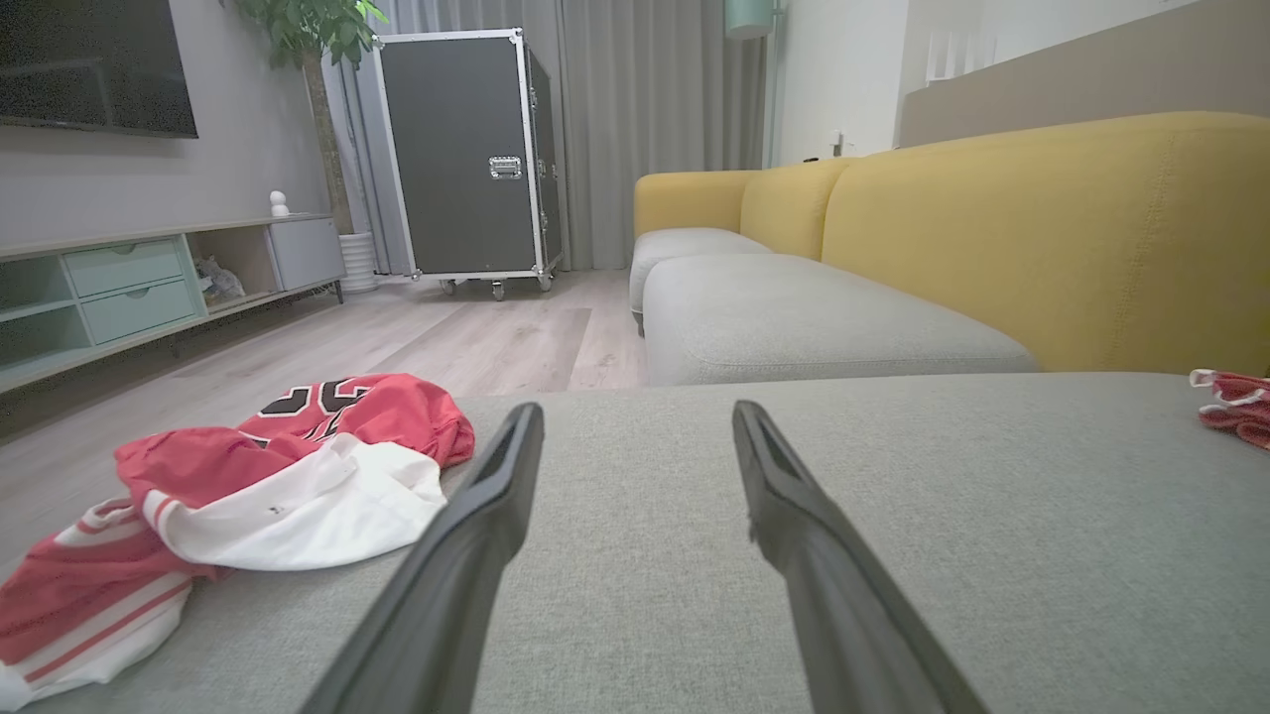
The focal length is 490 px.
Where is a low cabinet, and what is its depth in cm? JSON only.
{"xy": [130, 289], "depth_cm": 155.2}
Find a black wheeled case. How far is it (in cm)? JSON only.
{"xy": [466, 149], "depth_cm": 243.9}
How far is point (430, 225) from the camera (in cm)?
257.2
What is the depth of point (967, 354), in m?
0.72
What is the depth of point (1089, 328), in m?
0.70
